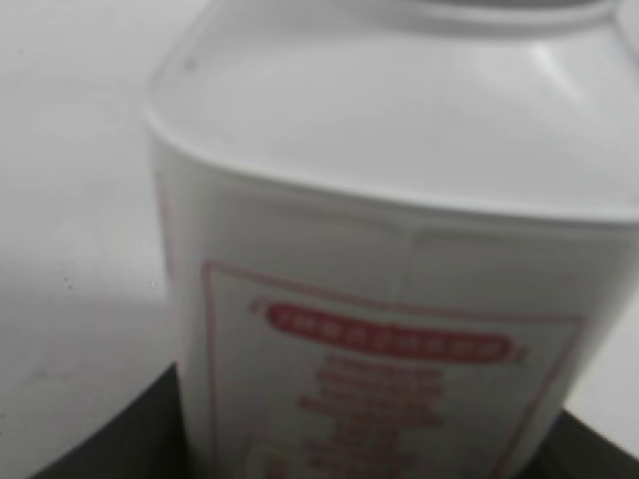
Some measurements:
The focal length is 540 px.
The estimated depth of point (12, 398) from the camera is 0.13 metres.
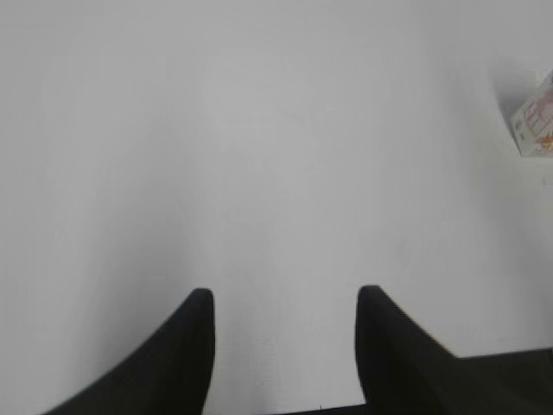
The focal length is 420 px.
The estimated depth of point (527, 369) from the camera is 0.34 metres.
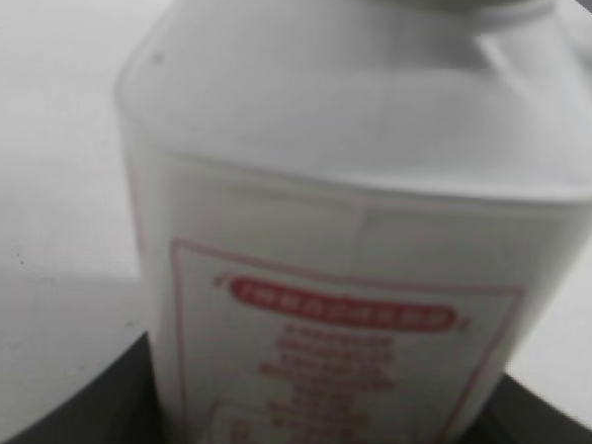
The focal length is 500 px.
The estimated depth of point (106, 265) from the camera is 0.15 metres.
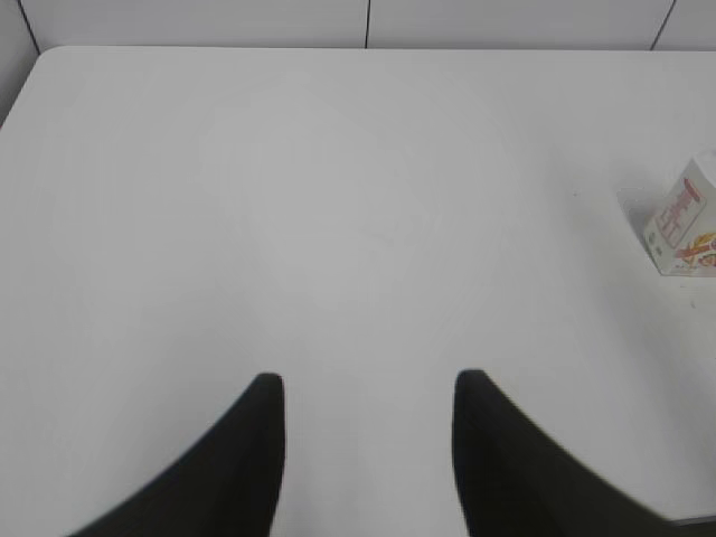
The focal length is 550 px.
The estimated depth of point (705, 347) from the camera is 0.42 metres.
